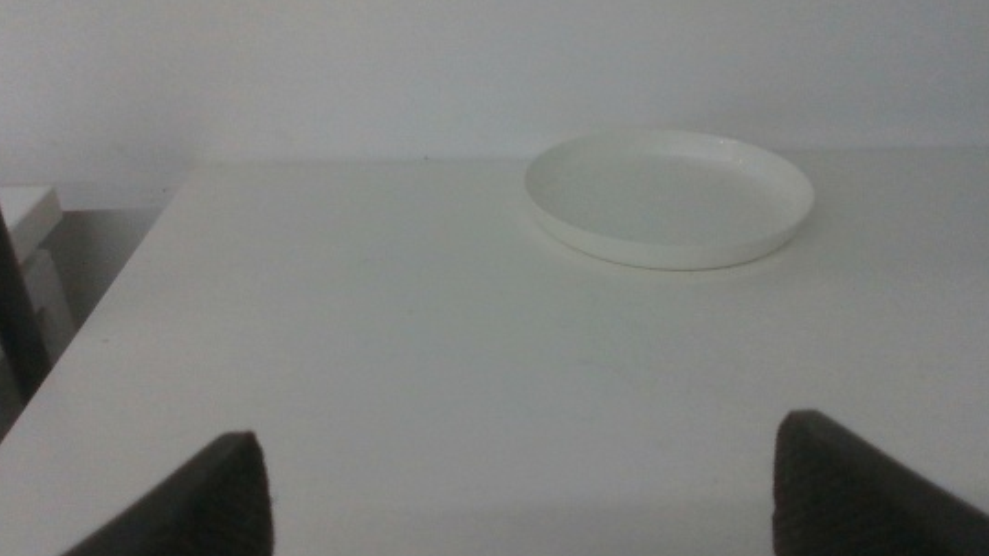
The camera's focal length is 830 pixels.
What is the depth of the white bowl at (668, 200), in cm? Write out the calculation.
Real size ≈ 18.0 cm
Edges: (531, 200), (813, 200)
Size in the image = 813 - 531 = 282 px
Depth = focal length * real size / size in the image = 830 * 18.0 / 282 = 53.0 cm
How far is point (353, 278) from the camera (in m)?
0.488
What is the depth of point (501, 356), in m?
0.416
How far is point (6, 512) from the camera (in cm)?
32.9
